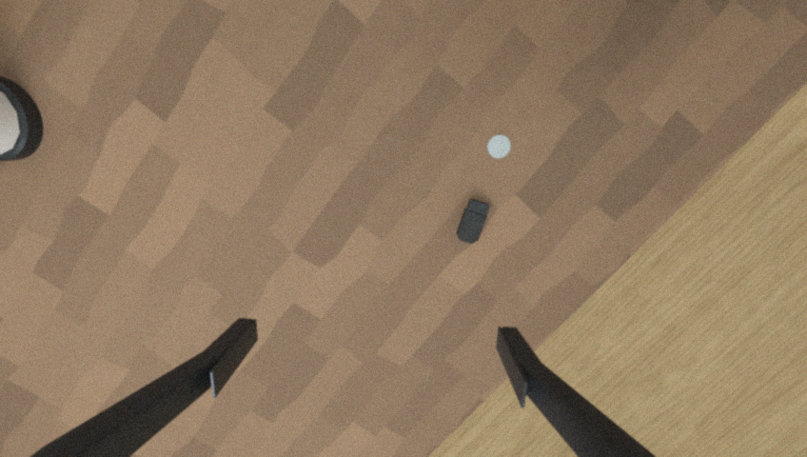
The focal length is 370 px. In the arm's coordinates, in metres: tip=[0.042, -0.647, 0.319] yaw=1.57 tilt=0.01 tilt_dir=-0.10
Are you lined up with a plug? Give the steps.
Plug: at (472, 221)
Spot straight below the gripper: (396, 205)
Error right in the image: about 0.086 m
Error up in the image: about -0.013 m
Image right, in the arm's axes = (cos(yaw), sin(yaw)) = (cos(1.57), sin(1.57)) = (0.001, 1.000)
Image up, in the arm's axes = (-sin(yaw), cos(yaw)) = (-1.000, 0.001)
Move = error right * image right + error up * image up = 0.086 * (0.001, 1.000) + (-0.013) * (-1.000, 0.001) = (0.013, 0.086) m
New position = tip + move = (0.042, -0.647) + (0.013, 0.086) = (0.055, -0.561) m
Distance to move = sqrt(0.013^2 + 0.086^2) = 0.087 m
Lined up (within 0.02 m)? 0.087 >= 0.02, so no
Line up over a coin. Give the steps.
Coin: at (499, 146)
Spot straight below the gripper: (396, 205)
Error right in the image: about 0.111 m
Error up in the image: about 0.069 m
Image right, in the arm's axes = (cos(yaw), sin(yaw)) = (cos(1.57), sin(1.57)) = (0.001, 1.000)
Image up, in the arm's axes = (-sin(yaw), cos(yaw)) = (-1.000, 0.001)
Move = error right * image right + error up * image up = 0.111 * (0.001, 1.000) + 0.069 * (-1.000, 0.001) = (-0.069, 0.111) m
New position = tip + move = (0.042, -0.647) + (-0.069, 0.111) = (-0.027, -0.536) m
Distance to move = sqrt((-0.069)^2 + 0.111^2) = 0.131 m
Already lined up (within 0.02 m)? 0.131 >= 0.02, so no
